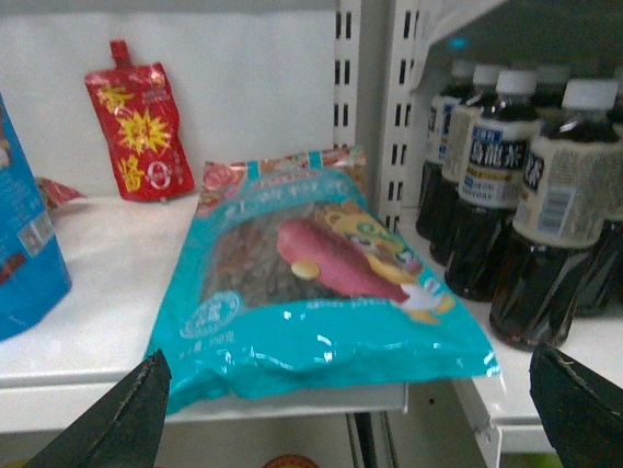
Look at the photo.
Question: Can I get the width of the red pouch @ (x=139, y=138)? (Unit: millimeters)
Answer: 91 millimeters.

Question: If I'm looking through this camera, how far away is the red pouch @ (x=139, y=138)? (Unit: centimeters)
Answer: 51.8 centimeters.

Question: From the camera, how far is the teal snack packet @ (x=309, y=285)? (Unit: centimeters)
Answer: 29.1 centimeters.

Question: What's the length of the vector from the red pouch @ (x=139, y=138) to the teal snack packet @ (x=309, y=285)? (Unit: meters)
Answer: 0.344 meters.

